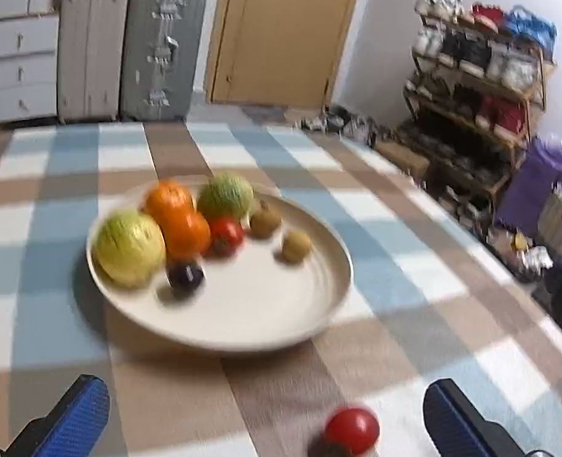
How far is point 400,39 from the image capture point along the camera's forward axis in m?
2.23

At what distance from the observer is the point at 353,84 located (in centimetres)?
269.8

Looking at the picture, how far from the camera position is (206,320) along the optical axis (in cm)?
25.7

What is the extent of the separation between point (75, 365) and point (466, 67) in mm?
1815

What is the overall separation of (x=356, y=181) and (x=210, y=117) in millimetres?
1869

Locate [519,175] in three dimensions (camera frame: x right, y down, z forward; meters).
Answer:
(0.999, -0.247, 1.356)

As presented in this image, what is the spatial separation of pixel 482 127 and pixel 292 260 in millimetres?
1560

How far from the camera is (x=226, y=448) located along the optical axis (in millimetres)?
183

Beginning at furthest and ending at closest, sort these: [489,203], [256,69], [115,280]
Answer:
[256,69] → [489,203] → [115,280]

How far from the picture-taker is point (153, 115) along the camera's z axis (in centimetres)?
179.1

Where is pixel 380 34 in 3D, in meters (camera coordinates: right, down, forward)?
(0.710, -1.393, 2.375)

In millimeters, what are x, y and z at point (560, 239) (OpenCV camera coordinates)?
(865, 8, 937)

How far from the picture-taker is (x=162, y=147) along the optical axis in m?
0.50

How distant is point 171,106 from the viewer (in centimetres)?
180.9

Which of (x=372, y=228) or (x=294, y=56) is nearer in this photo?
(x=372, y=228)

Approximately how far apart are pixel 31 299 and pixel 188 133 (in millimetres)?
384

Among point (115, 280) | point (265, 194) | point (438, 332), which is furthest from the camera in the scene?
point (265, 194)

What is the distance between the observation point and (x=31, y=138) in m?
0.46

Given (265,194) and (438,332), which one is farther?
(265,194)

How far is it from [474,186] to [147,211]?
1.63 metres

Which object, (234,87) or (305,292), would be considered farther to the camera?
(234,87)

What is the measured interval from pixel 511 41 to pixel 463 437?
1.80 m

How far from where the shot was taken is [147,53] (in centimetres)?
159.2
